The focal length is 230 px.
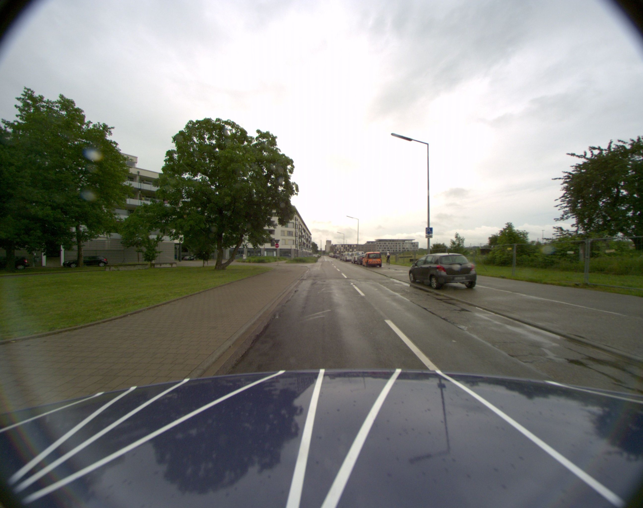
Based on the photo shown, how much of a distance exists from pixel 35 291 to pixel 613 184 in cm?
3781

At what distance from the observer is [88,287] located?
394 inches

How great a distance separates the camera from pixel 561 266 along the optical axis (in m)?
17.0

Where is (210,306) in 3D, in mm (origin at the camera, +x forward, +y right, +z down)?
(7053, -3497, 1557)

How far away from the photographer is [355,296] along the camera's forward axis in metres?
8.71

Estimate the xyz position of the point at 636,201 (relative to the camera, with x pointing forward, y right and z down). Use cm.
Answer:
(1844, 2565, -453)

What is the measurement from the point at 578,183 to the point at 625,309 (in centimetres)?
2209

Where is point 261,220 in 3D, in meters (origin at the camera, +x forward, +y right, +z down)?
(18.50, -5.01, -2.98)

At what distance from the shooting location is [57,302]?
23.0ft

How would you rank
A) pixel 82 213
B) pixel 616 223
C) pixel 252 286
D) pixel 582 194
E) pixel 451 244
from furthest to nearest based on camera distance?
pixel 451 244 > pixel 582 194 > pixel 616 223 > pixel 82 213 > pixel 252 286

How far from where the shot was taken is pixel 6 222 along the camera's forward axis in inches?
552

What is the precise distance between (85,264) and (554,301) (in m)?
36.4

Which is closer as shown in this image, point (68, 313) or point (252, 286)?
point (68, 313)

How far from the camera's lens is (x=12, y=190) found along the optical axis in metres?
13.9

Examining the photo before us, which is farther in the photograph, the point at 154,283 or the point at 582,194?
the point at 582,194

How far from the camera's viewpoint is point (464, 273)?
9149mm

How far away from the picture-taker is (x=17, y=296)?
7670 millimetres

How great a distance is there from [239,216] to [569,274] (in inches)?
929

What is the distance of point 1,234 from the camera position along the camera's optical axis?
1319 cm

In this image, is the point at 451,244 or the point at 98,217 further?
the point at 451,244

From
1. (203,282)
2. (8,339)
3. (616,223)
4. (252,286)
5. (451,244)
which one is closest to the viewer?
(8,339)

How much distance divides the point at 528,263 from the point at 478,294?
16269 mm

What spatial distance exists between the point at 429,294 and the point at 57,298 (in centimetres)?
1354
